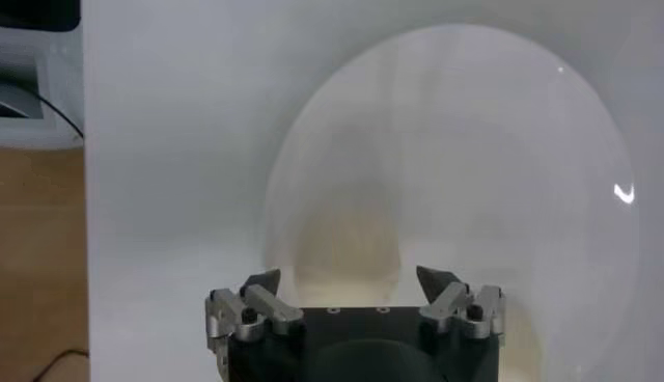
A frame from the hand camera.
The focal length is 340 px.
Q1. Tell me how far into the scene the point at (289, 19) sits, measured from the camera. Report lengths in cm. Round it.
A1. I'd say 25 centimetres.

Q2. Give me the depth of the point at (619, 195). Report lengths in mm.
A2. The camera is 288 millimetres from the point at (619, 195).

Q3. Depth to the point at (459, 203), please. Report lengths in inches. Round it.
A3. Somewhere near 11 inches.

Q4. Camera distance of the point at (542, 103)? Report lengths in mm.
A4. The depth is 277 millimetres.

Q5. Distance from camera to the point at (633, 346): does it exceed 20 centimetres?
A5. yep

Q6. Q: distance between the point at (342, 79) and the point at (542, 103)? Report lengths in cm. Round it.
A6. The distance is about 17 centimetres.

